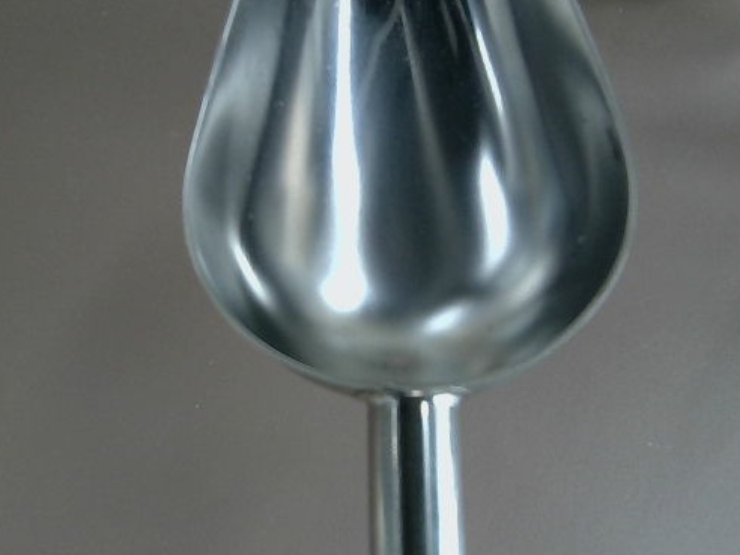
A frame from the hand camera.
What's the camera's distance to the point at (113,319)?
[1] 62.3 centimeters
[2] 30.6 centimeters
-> 2
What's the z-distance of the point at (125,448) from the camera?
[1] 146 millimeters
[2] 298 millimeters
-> 2
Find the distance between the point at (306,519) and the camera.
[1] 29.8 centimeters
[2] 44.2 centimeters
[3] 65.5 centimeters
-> 1
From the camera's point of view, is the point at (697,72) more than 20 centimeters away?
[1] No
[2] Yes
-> 2
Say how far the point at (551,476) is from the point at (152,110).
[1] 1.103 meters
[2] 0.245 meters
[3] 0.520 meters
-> 2
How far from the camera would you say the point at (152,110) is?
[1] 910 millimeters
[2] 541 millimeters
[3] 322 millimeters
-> 3
